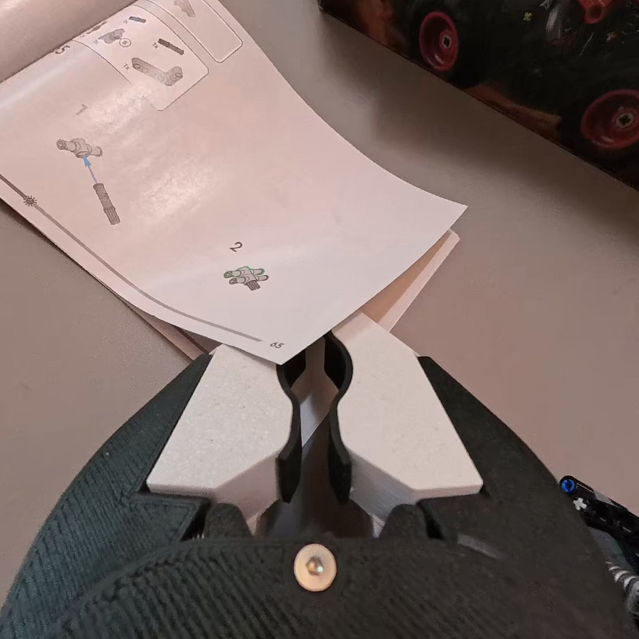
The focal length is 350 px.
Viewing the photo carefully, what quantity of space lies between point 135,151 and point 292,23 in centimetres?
11.3

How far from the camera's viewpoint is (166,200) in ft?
0.492

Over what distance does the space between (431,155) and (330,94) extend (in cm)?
6.1

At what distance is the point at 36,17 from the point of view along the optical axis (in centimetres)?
14.6

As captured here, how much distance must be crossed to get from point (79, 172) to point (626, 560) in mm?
230

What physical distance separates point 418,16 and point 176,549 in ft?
0.762

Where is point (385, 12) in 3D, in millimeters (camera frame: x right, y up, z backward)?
(33, 156, -181)

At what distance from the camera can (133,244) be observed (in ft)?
0.472

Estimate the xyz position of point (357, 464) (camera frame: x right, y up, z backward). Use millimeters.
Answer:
(7, -28, -69)

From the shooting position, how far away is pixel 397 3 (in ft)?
0.574

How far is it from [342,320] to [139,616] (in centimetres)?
8.0

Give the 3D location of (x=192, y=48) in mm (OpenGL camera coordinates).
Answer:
(-58, 122, -159)

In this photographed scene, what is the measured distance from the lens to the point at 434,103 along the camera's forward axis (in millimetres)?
194

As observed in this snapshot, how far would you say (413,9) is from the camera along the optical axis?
0.573 feet

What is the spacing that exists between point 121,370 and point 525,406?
0.174 m

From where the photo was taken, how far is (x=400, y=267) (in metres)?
0.155

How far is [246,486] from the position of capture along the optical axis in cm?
6.6

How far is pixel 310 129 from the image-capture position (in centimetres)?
17.4
